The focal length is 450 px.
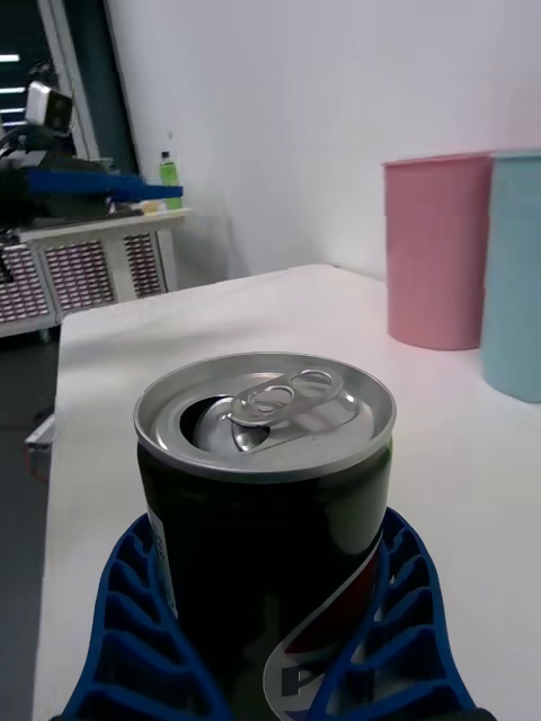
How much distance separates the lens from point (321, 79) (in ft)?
2.932

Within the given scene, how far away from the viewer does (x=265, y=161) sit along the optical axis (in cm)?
124.8

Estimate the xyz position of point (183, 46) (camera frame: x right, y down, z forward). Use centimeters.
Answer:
(-31.2, -119.5, 164.6)

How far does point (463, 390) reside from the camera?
1.507ft

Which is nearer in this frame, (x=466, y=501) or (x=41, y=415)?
(x=466, y=501)

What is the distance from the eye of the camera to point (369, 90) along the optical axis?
30.25 inches

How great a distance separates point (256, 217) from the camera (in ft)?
4.679

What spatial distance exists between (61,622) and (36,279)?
11.188 feet

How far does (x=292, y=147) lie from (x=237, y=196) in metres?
0.483

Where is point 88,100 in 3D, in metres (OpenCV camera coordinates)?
(-1.279, -1.898, 3.153)

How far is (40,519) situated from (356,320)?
1.441 meters

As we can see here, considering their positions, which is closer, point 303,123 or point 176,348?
point 176,348

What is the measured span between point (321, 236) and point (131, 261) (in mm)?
2637

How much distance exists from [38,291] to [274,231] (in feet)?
8.415

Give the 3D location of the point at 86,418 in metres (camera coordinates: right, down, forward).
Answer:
(-0.200, 0.061, 0.491)

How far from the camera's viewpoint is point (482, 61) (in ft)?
1.833

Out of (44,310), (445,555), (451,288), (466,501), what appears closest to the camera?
(445,555)

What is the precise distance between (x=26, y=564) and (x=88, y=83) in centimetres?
319.4

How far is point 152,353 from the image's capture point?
653 millimetres

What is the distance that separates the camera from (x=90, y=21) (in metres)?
2.983

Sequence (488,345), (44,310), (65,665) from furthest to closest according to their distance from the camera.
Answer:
(44,310)
(488,345)
(65,665)

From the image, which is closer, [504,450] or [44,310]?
[504,450]

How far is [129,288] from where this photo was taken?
171.5 cm
